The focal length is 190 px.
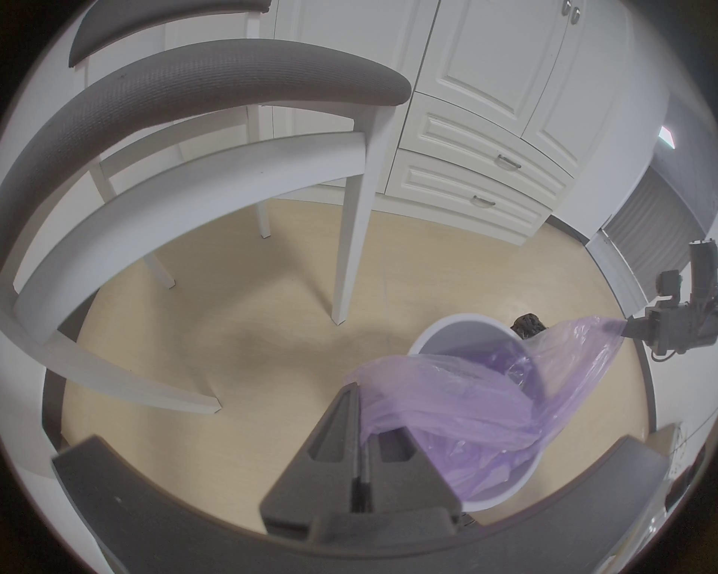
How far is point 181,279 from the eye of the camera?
435mm

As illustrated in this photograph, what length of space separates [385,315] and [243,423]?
15.71 inches

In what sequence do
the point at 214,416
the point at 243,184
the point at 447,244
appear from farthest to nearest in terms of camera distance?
the point at 447,244, the point at 214,416, the point at 243,184

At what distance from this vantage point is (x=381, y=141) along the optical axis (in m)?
0.15

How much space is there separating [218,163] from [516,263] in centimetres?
104.8

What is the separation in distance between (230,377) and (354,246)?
365 millimetres

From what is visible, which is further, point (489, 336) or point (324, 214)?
point (324, 214)

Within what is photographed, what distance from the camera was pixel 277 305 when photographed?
450 millimetres

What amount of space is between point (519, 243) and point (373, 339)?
3.155ft

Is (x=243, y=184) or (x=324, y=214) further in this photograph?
(x=324, y=214)

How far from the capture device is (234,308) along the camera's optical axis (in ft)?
1.39

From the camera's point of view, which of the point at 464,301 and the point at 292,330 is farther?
the point at 464,301

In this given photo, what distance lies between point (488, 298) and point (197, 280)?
90.3cm

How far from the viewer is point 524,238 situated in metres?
0.79

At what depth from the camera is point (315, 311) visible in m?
0.46

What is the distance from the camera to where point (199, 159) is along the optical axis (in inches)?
2.92

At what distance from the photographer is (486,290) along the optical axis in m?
0.60

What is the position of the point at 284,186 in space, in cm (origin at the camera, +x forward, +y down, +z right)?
(12.3, -7.2, -5.3)

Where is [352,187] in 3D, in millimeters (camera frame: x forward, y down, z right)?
(189, -105, -7)

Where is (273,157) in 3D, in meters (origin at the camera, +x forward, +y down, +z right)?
(0.103, -0.083, -0.055)

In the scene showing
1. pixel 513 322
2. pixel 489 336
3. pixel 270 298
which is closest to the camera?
pixel 489 336

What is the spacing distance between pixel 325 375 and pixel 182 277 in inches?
19.39

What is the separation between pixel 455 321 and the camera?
8.59 inches
